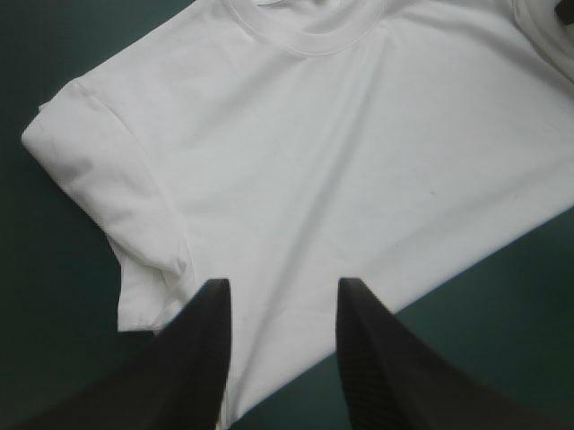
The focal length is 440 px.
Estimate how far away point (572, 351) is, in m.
0.37
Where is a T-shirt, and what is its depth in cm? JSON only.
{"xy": [282, 148], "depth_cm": 39.8}
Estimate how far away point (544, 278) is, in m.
0.39
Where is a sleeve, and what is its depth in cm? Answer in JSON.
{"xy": [88, 151], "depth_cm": 36.5}
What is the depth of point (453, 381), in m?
0.07
